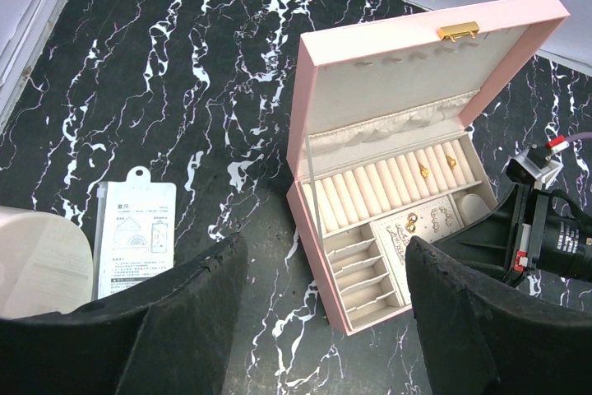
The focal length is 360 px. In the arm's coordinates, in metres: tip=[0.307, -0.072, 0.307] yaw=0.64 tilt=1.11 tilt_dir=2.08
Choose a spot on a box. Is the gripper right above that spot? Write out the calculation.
Box: pixel (401, 77)
Spot straight below the gripper: (268, 266)
Offset right in the image ~ 0.096 m
Offset up in the image ~ 0.158 m
Image right, in the arm's axes = (cos(yaw), sin(yaw)) = (cos(0.64), sin(0.64)) = (0.802, 0.597)
Image up, in the arm's axes = (-sin(yaw), cos(yaw)) = (-0.597, 0.802)
Move = offset right * image right + offset up * image up = 0.096 * (0.802, 0.597) + 0.158 * (-0.597, 0.802) = (-0.017, 0.184) m
New position = tip + move = (0.307, -0.072) + (-0.017, 0.184) = (0.290, 0.112) m
Distance to move = sqrt((-0.017)**2 + 0.184**2) = 0.185 m
Lined up (within 0.02 m)? 0.185 >= 0.02, so no
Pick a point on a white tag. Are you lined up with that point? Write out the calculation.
White tag: pixel (135, 236)
Spot straight below the gripper: (268, 266)
Offset right in the image ~ -0.150 m
Offset up in the image ~ 0.032 m
Image right, in the arm's axes = (cos(yaw), sin(yaw)) = (cos(0.64), sin(0.64)) = (0.802, 0.597)
Image up, in the arm's axes = (-sin(yaw), cos(yaw)) = (-0.597, 0.802)
Move = offset right * image right + offset up * image up = -0.150 * (0.802, 0.597) + 0.032 * (-0.597, 0.802) = (-0.139, -0.064) m
New position = tip + move = (0.307, -0.072) + (-0.139, -0.064) = (0.168, -0.136) m
Distance to move = sqrt((-0.139)**2 + (-0.064)**2) = 0.153 m
Lined up (within 0.02 m)? 0.153 >= 0.02, so no
